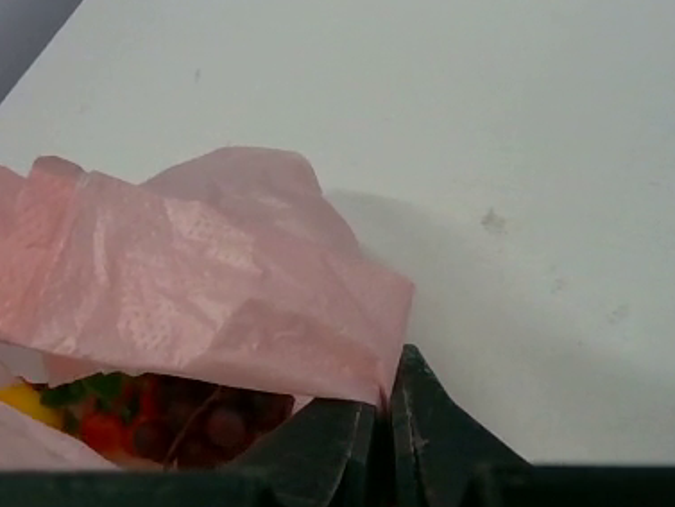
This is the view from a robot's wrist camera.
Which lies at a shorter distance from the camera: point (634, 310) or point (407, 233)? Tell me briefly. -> Point (634, 310), by the look of it.
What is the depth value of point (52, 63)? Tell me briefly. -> Maybe 66.3 cm.
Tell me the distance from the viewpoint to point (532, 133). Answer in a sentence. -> I'd say 44.6 cm.
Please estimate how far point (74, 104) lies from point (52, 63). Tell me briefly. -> Around 7.4 cm, point to point.
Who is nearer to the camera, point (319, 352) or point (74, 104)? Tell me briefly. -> Point (319, 352), by the look of it.
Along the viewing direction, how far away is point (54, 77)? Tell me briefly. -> 65.0 cm from the camera.
